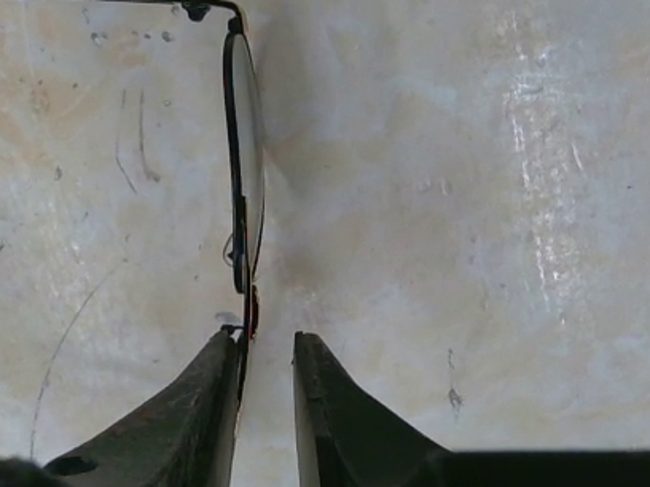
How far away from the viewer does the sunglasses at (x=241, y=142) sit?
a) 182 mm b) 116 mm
a
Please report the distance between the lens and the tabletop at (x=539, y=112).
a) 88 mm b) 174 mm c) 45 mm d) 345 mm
b
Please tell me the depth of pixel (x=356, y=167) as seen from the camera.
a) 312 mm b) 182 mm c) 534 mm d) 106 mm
b
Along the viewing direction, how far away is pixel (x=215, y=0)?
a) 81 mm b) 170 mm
b
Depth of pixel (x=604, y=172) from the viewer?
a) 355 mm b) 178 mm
b
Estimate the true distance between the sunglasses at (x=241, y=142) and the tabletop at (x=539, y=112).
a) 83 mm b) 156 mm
a
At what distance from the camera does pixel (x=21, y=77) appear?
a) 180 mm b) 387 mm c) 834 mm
a
